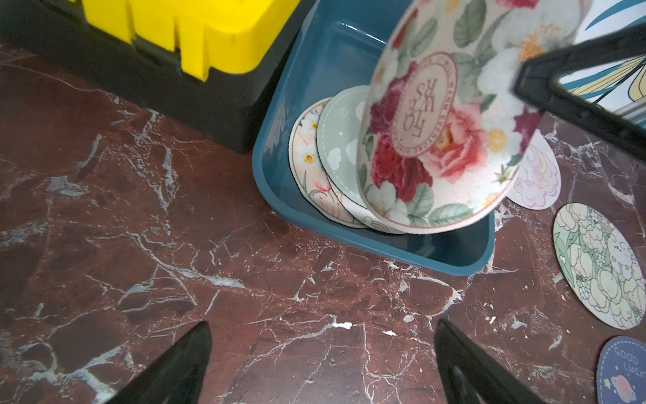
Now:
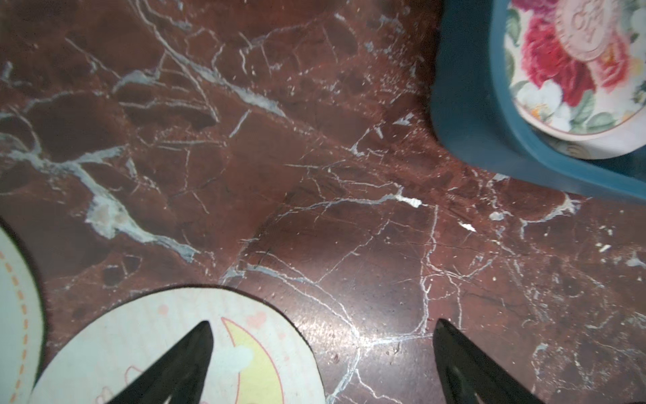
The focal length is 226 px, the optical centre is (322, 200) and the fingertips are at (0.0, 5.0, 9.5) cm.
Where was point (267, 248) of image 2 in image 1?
[239, 398]
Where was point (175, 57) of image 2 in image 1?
[164, 267]
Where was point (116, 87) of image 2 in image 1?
[121, 300]
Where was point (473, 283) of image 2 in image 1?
[406, 379]
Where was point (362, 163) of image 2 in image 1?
[303, 306]
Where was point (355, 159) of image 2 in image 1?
[298, 304]
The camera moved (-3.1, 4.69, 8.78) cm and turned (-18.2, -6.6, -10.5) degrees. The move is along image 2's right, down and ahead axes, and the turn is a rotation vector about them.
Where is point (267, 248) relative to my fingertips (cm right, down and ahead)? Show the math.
Match in image 1: (239, 398)
Lens distortion: small, but non-square pixels can throw off triangulation
Depth by eye ≈ 15.3 cm
Right of the camera ≈ -3.7 cm
Down from the camera ≈ 3.0 cm
Offset = (right, down, depth) - fingertips = (-3.7, 3.0, 15.3) - (0.0, 5.0, 9.5) = (-3.7, -2.0, 5.8) cm
If I closed now, would that point be between the fingertips? no
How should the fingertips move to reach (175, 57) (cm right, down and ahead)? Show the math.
Match in image 1: (164, 267)
Lens distortion: small, but non-square pixels can throw off triangulation
Depth by eye ≈ 14.2 cm
Right of the camera ≈ -9.2 cm
Down from the camera ≈ -8.4 cm
Offset = (right, down, depth) - fingertips = (-9.2, -8.4, 14.2) - (0.0, 5.0, 9.5) = (-9.2, -13.4, 4.7) cm
If I closed now, would that point be between the fingertips? no
